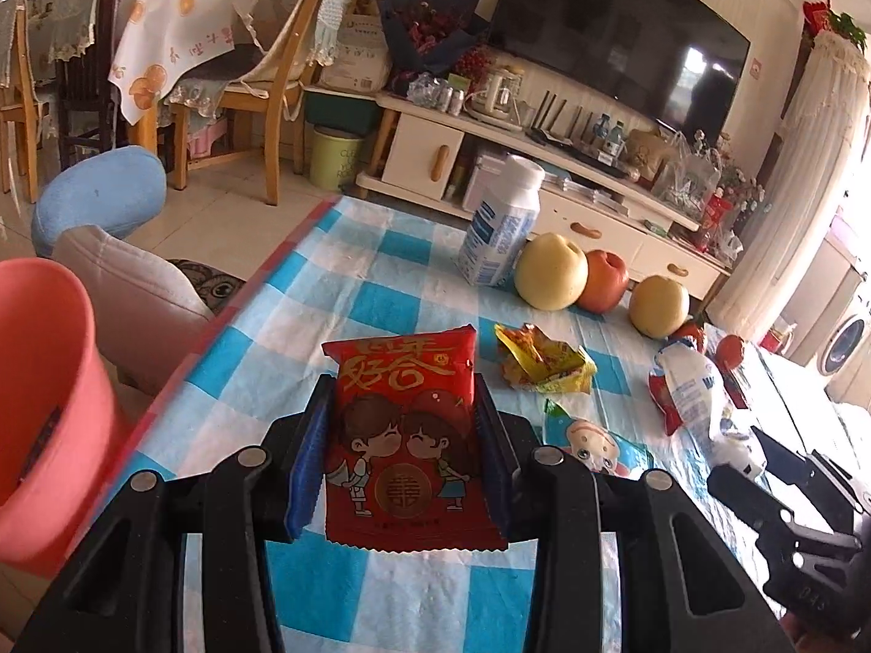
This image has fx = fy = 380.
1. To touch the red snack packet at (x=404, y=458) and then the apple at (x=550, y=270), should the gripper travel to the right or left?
Right.
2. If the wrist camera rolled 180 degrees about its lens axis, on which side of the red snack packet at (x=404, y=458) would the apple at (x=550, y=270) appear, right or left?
Left.
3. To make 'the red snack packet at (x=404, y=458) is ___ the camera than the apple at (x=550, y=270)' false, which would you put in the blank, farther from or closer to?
Farther from.
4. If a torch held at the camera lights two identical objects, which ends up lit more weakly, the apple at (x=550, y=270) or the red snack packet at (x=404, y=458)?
The apple.
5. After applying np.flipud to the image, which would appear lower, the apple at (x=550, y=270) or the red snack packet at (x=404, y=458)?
The apple.
